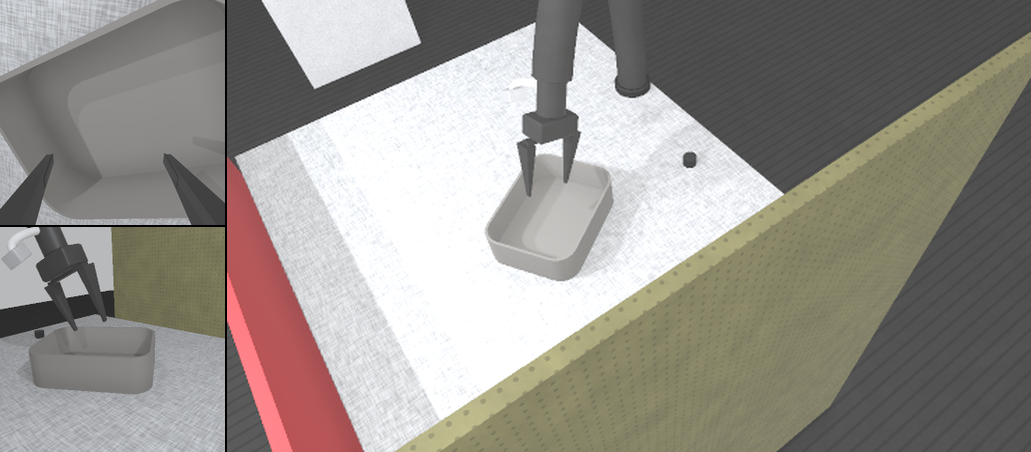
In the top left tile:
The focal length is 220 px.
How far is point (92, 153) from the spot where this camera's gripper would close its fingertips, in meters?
0.14

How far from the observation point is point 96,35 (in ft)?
0.54

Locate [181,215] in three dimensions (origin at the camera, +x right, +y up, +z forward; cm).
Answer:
(6.7, -10.0, 21.8)

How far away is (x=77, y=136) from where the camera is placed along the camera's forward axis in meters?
0.30

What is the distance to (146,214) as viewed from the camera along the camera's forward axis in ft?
0.76

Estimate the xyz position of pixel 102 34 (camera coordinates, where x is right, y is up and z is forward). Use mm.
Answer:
(-7, 58, 162)

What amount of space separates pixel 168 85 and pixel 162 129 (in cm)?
5.5

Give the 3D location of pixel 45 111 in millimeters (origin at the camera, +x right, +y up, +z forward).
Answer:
(-93, 2, 297)

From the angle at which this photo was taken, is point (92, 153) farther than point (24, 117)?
Yes

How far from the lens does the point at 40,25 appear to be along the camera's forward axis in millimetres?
248

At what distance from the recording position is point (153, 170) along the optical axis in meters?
0.29

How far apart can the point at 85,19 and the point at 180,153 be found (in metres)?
0.19

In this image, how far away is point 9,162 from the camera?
37.6 cm

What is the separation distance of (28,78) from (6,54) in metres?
0.04

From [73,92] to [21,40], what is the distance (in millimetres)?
90

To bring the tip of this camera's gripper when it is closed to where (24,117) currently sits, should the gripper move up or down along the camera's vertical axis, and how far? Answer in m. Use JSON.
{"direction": "up", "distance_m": 0.030}

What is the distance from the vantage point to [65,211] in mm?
276

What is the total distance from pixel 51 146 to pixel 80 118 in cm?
6.2

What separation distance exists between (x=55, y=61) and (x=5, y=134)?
103 mm

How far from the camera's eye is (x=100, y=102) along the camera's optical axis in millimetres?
267

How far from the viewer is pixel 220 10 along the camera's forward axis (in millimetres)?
194
